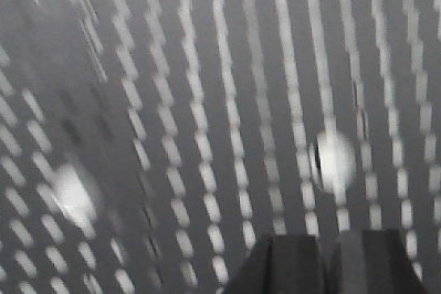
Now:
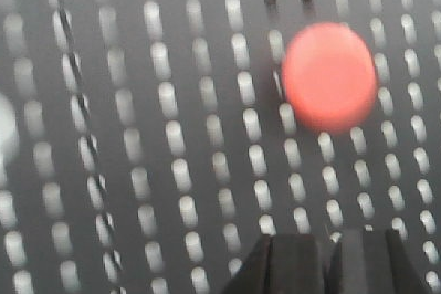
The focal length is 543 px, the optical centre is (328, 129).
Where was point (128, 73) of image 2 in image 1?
[432, 124]
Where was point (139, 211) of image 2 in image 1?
[438, 233]
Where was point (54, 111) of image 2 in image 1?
[381, 150]
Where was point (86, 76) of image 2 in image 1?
[404, 125]
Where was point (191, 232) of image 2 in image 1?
out of view
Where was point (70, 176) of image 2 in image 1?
[388, 201]
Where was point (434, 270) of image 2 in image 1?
out of view
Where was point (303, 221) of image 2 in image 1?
out of view
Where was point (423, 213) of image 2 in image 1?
out of view
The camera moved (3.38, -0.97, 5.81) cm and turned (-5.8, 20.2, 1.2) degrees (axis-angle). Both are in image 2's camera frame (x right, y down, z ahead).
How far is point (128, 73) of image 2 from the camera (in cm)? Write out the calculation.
Match in image 1: (432, 124)
Lens distortion: small
Corrected for the turn = (432, 124) rotated by (5.8, -20.2, -1.2) degrees = (238, 68)
Disparity in x = 238 - 128 = 110 px
Pixels from centre = 238 - 328 = -90 px
Depth = (focal length * move right - pixels from centre * move ahead) / disparity = (543 * 3.38 - (-90) * 5.81) / 110 = (1835.34 - (-522.9)) / 110 = 2358.24 / 110 = 21.4 cm
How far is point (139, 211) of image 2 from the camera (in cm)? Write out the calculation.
Match in image 1: (438, 233)
Lens distortion: small
Corrected for the turn = (438, 233) rotated by (5.8, -20.2, -1.2) degrees = (246, 175)
Disparity in x = 246 - 139 = 107 px
Pixels from centre = 246 - 328 = -82 px
Depth = (focal length * move right - pixels from centre * move ahead) / disparity = (543 * 3.38 - (-82) * 5.81) / 107 = (1835.34 - (-476.42)) / 107 = 2311.76 / 107 = 21.6 cm
